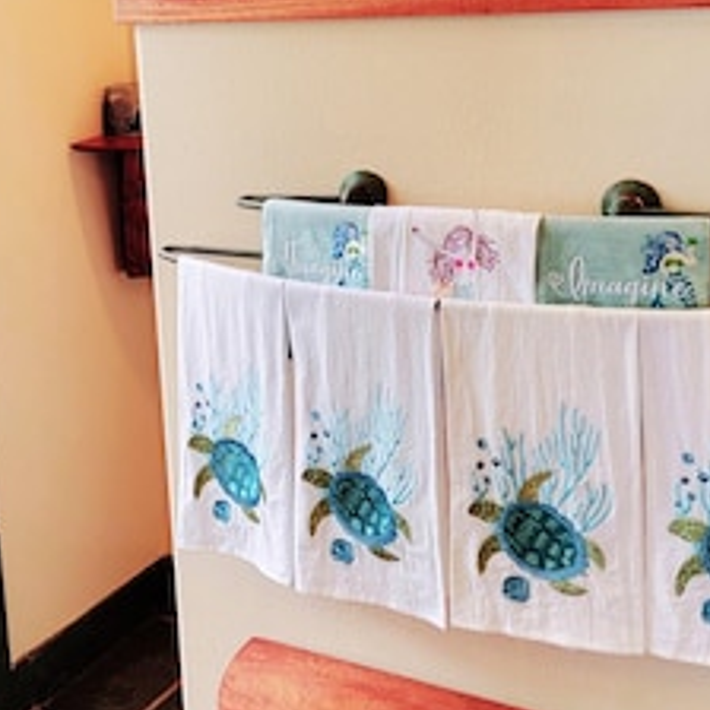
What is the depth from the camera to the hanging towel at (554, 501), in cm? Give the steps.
Opposite edges: (536, 307), (547, 644)
Actual size parallel to the image plane ≈ 33.5 cm
Size in the image = sqrt((547 - 536)^2 + (644 - 307)^2) = 337 px
Focal length ≈ 1340 px
Depth = focal length * actual size / size in the image = 1340 * 33.5 / 337 = 133.2 cm
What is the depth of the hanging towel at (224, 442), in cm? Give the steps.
Opposite edges: (234, 266), (234, 559)
Actual size parallel to the image plane ≈ 33.6 cm
Size in the image = 559 - 266 = 293 px
Depth = focal length * actual size / size in the image = 1340 * 33.6 / 293 = 153.7 cm
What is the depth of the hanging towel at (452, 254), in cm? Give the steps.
Opposite edges: (368, 250), (536, 258)
Actual size parallel to the image plane ≈ 17.1 cm
Size in the image = sqrt((536 - 368)^2 + (258 - 250)^2) = 168 px
Depth = focal length * actual size / size in the image = 1340 * 17.1 / 168 = 136.4 cm
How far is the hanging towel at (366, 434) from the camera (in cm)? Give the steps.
Opposite edges: (362, 291), (372, 606)
Actual size parallel to the image plane ≈ 33.7 cm
Size in the image = sqrt((372 - 362)^2 + (606 - 291)^2) = 315 px
Depth = focal length * actual size / size in the image = 1340 * 33.7 / 315 = 143.4 cm
